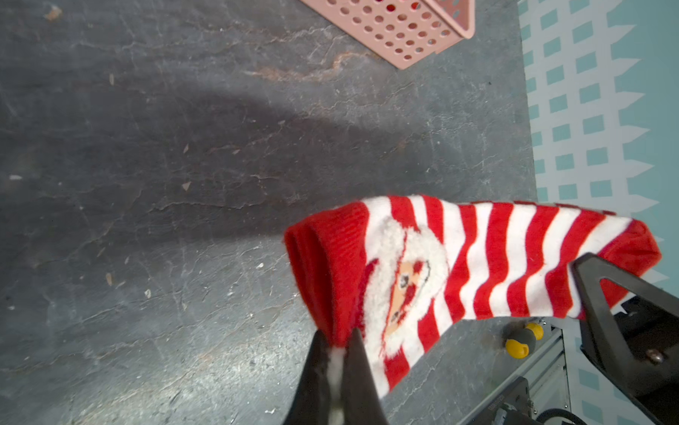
- Which lies at the greater depth: the point at column 374, row 253 or the point at column 166, row 322?
- The point at column 166, row 322 is farther.
- Which is the closer of the two, the point at column 568, row 115 or the point at column 188, row 346?
- The point at column 188, row 346, I think.
- Who is nearer to the camera, the point at column 112, row 24 or the point at column 553, row 64?
- That would be the point at column 112, row 24.
- What's the camera's distance to the point at column 146, row 302?
- 0.157 meters.
- The point at column 374, row 253 is how far from the point at column 166, row 322?
- ~0.150 meters
